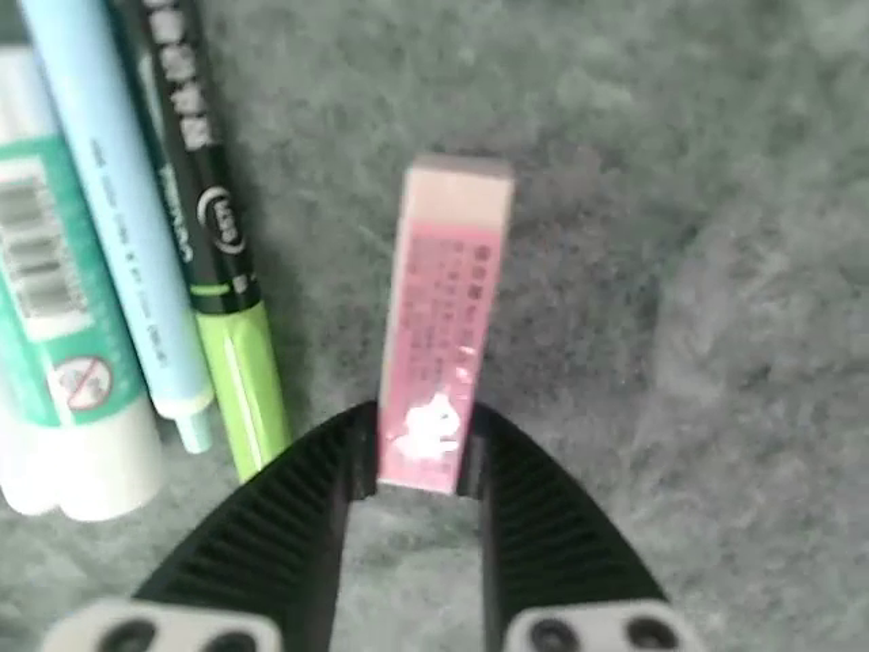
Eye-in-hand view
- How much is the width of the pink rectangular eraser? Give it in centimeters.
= 1.8
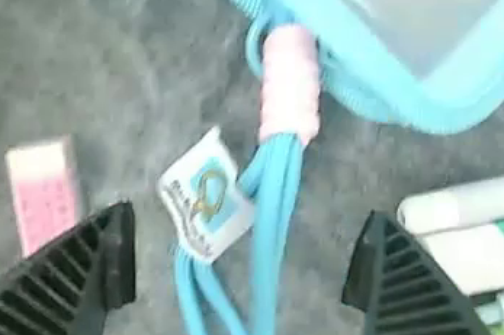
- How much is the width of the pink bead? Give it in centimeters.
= 1.6
